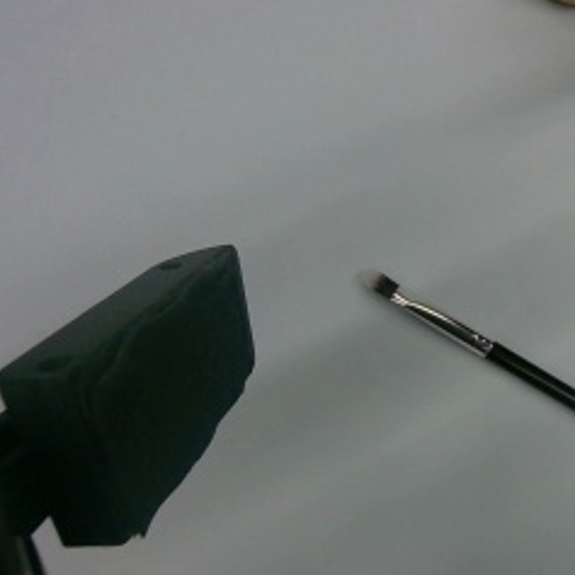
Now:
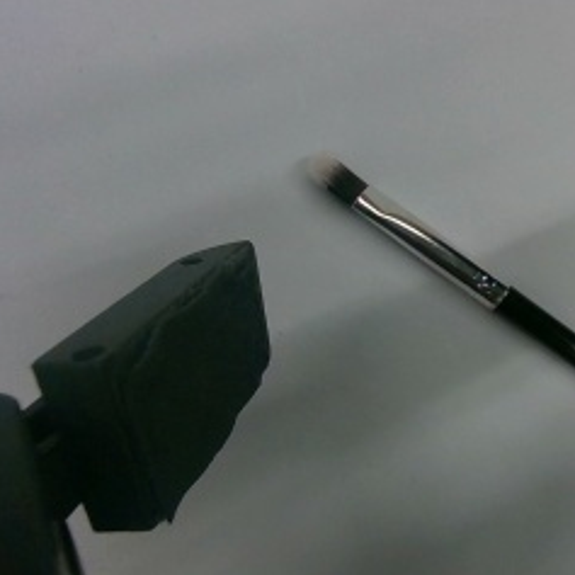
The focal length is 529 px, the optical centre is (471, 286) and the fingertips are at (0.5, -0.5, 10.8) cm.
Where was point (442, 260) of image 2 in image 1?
[449, 328]
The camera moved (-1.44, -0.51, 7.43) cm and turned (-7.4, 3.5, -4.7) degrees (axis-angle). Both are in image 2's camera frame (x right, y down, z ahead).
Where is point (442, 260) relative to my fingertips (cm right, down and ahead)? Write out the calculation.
Match in image 1: (449, 328)
Lens distortion: small
Corrected for the turn = (449, 328) rotated by (7.4, -3.5, 4.7) degrees = (416, 256)
Shift in x = 416 - 442 = -26 px
Pixels from centre = 416 - 471 = -55 px
Depth = (focal length * move right - pixels from centre * move ahead) / shift = (529 * (-1.44) - (-55) * 7.43) / (-26) = (-761.76 - (-408.65)) / (-26) = -353.11 / (-26) = 13.6 cm
Right of the camera = (x - centre x) * depth / focal length = (442 - 471) * 13.6 / 529 = -0.7 cm
Down from the camera = (y - centre y) * depth / focal length = (260 - 286) * 13.6 / 529 = -0.7 cm
Offset = (right, down, depth) - fingertips = (-0.7, -0.7, 13.6) - (0.5, -0.5, 10.8) = (-1.2, -0.2, 2.8) cm
Between the fingers? no
